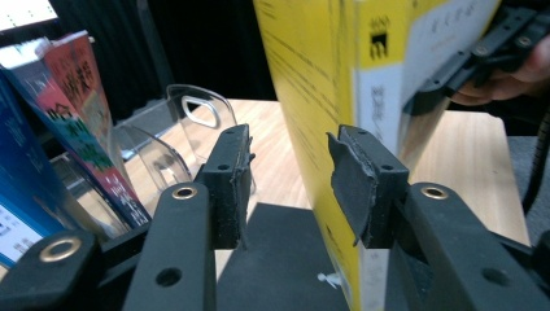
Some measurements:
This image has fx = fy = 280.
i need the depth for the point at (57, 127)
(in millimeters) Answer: Estimated at 184 millimeters.
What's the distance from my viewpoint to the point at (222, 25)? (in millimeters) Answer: Somewhere near 1341 millimeters.
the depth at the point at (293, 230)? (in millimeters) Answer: I'd say 304 millimeters.
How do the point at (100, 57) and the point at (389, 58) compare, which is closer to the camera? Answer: I'd say the point at (389, 58).
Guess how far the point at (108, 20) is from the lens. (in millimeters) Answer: It's 2132 millimeters away.
